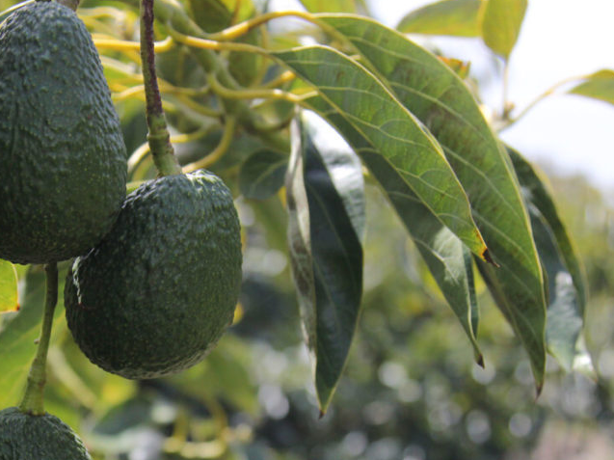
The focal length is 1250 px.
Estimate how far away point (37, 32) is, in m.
0.471
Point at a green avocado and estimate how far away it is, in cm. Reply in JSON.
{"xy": [38, 141], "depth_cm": 46.1}
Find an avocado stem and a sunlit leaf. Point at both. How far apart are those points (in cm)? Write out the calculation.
Avocado stem: at (43, 346), depth ≈ 50.8 cm
Sunlit leaf: at (468, 167), depth ≈ 56.6 cm
Gap across the image ≈ 20.1 cm
Depth gap = 56.6 - 50.8 = 5.8 cm
Straight-line distance = √(gap across the image² + depth gap²) = √(20.1² + 5.8²) = 20.9 cm
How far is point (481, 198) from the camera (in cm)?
56.3
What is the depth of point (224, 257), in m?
0.500
